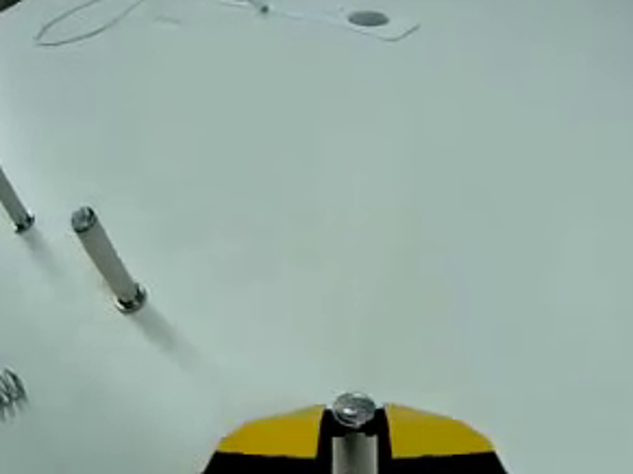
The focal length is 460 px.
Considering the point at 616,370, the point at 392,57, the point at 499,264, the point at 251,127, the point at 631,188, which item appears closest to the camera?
the point at 616,370

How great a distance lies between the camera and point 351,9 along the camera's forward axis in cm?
43.2

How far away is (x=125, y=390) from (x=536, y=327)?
18.2cm

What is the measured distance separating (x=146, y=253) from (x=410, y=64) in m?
0.248

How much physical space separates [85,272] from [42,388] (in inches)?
2.69

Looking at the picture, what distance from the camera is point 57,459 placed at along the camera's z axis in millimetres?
156

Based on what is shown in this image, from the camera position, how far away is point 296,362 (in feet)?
0.608

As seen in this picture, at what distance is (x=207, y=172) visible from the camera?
0.269 metres

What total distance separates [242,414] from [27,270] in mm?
154

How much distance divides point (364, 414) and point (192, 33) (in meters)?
0.417

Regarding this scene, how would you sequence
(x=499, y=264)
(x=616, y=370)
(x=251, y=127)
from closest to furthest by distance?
(x=616, y=370) → (x=499, y=264) → (x=251, y=127)

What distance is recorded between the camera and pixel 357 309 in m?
0.200

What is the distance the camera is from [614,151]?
25.9 cm

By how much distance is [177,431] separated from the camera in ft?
0.547

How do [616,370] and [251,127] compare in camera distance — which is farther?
[251,127]

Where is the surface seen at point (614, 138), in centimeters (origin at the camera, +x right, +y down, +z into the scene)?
(21.0, -6.6, 26.9)

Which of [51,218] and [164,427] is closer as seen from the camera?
[164,427]

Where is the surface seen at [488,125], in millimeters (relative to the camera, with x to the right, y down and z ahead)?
(114, -74, 284)

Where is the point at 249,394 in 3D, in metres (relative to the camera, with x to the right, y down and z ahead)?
(-0.028, 0.064, 0.177)

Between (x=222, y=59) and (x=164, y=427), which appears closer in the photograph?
(x=164, y=427)

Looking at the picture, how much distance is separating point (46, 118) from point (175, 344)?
0.860ft

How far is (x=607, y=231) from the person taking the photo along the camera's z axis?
0.707 ft

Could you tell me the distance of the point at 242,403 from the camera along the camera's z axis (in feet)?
0.572
